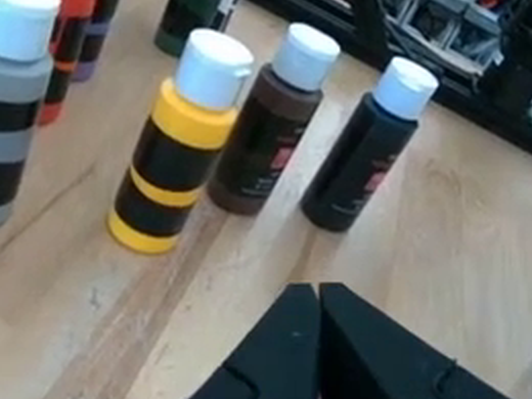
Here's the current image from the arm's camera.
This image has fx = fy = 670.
To grab the yellow bottle near (193, 117) from the side while staying clear of the brown bottle near (283, 99), approach from its right or left side, camera's view?
left
For someone facing the camera, would it be right to tell them the brown bottle near (283, 99) is on their right compared to the yellow bottle near (193, 117)?
no
With the gripper at the image centre, which of its sides is less likely to bump the black bottle near (379, 129), left or right?
left
